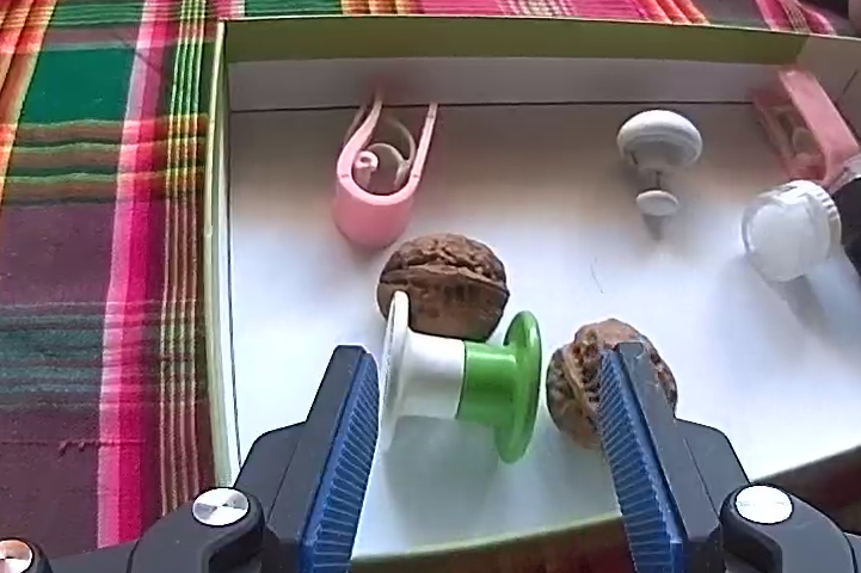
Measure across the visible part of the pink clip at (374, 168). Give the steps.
Physical size ≈ 2.2 cm
Edges: (338, 159), (418, 181)
Apparent size = √((418 − 338)² + (181 − 159)²) = 83 px
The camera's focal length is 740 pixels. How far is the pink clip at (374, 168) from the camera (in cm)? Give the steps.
Depth = focal length × physical size / apparent size = 740 × 2.2 / 83 = 19.6 cm
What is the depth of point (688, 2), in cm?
32.0
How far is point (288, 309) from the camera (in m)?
0.176
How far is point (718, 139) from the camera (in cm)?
25.1
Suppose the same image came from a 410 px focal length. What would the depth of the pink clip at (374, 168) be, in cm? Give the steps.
Depth = focal length × physical size / apparent size = 410 × 2.2 / 83 = 10.9 cm
